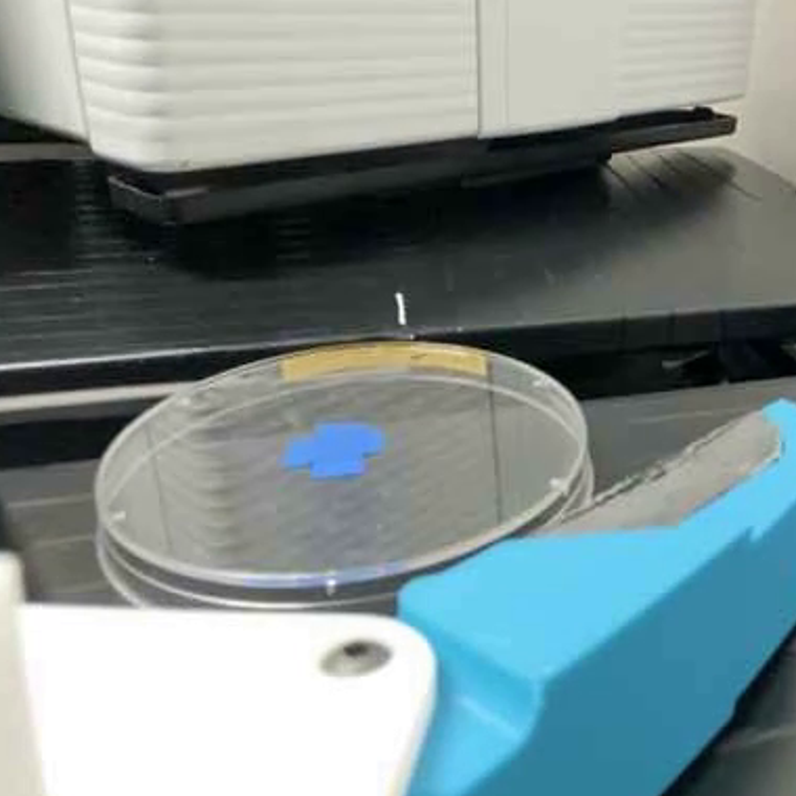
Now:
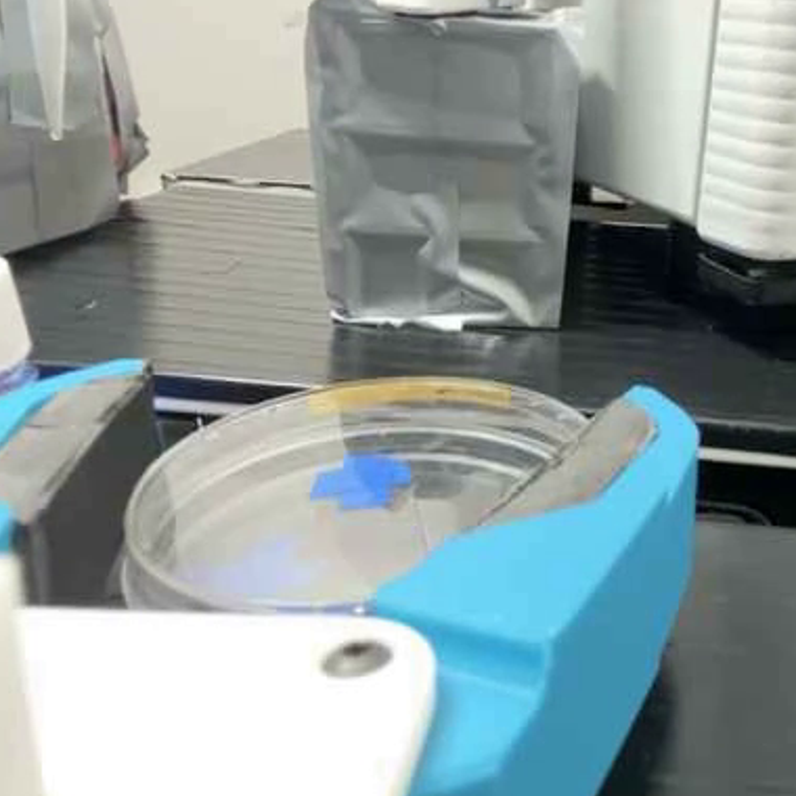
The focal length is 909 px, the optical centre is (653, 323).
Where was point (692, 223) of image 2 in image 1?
[87, 140]
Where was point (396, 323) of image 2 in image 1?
out of view
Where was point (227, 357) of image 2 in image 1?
out of view
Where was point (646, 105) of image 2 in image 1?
[18, 11]
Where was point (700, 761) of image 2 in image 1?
out of view
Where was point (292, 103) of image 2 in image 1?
out of view
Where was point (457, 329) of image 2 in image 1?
out of view
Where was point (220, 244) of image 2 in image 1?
out of view
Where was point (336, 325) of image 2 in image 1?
out of view
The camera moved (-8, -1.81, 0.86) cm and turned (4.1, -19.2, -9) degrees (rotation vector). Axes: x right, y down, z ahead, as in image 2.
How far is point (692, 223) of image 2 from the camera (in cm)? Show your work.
In image 1: (87, 140)
Lens distortion: too large to triangulate
Depth by eye ≈ 34.2 cm
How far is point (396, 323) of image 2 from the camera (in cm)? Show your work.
In image 1: out of view, so can't triangulate
Depth by eye ≈ 35.0 cm
